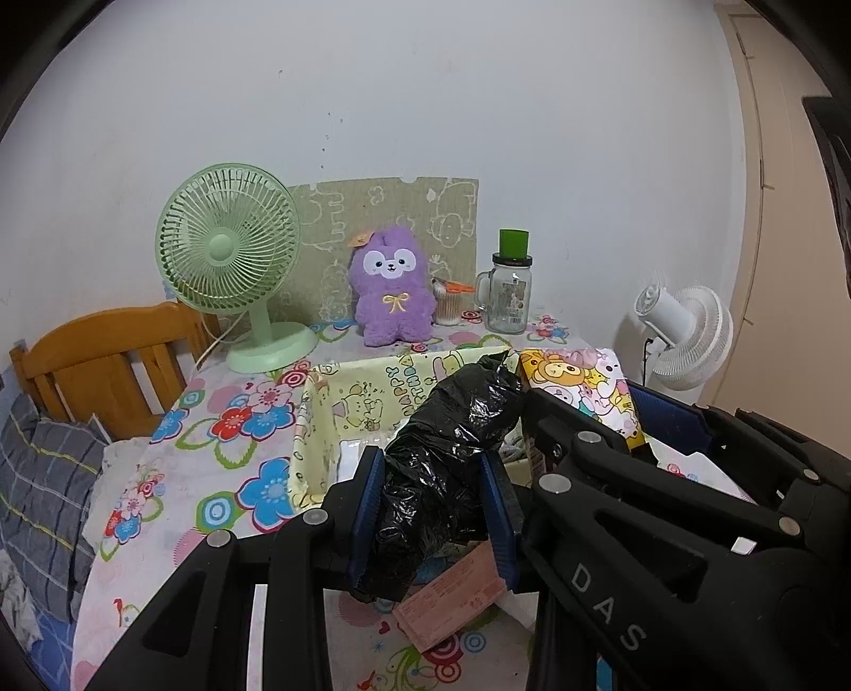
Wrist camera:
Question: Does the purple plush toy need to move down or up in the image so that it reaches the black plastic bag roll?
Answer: down

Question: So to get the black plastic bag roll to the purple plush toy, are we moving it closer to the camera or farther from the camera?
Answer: farther

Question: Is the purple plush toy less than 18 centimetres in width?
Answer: yes

